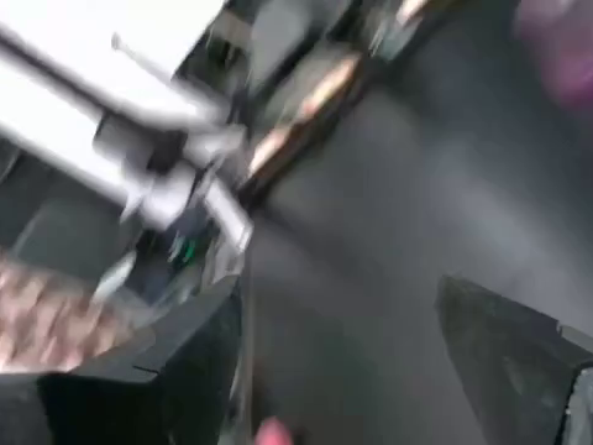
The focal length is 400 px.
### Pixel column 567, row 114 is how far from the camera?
367 millimeters

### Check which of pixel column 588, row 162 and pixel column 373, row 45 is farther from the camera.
pixel column 373, row 45

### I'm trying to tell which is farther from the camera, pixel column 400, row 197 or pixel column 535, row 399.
pixel column 400, row 197

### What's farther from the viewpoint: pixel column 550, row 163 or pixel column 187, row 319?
pixel column 550, row 163

